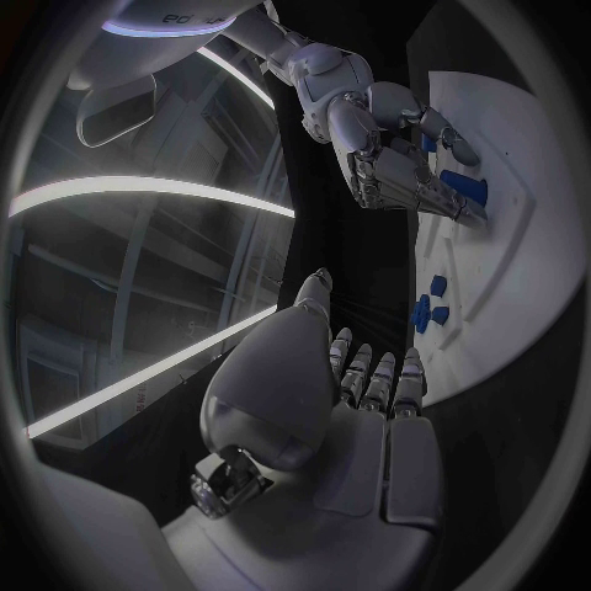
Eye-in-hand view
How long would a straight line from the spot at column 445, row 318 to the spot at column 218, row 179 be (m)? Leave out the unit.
2.83
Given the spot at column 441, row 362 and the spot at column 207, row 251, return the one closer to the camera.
spot at column 441, row 362
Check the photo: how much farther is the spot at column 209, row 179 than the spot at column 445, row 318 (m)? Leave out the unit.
1.92
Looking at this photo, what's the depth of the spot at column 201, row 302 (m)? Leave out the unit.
2.10
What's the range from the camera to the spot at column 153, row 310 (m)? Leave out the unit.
1.58
